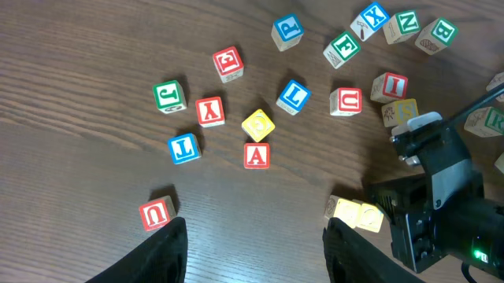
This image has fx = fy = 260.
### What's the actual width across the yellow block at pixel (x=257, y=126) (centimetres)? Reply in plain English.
The true width of the yellow block at pixel (x=257, y=126) is 3.1 cm.

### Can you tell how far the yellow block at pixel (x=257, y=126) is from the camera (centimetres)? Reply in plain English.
The camera is separated from the yellow block at pixel (x=257, y=126) by 30.9 cm.

